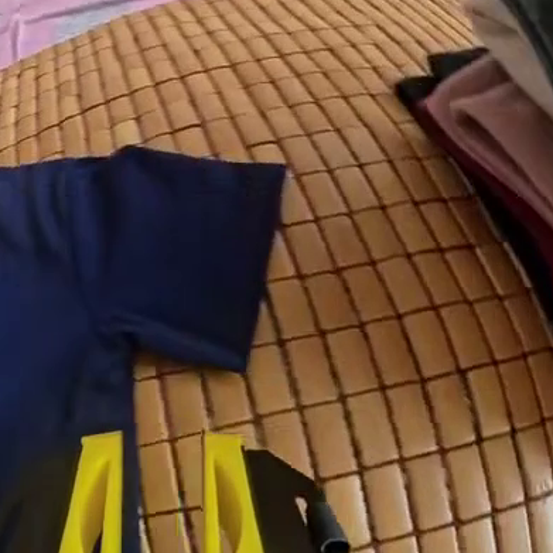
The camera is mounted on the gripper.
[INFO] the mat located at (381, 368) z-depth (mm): 218
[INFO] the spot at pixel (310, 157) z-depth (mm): 298
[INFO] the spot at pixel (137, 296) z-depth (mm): 238
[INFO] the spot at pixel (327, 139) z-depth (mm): 308
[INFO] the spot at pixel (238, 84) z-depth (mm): 348
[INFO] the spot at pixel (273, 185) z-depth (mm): 279
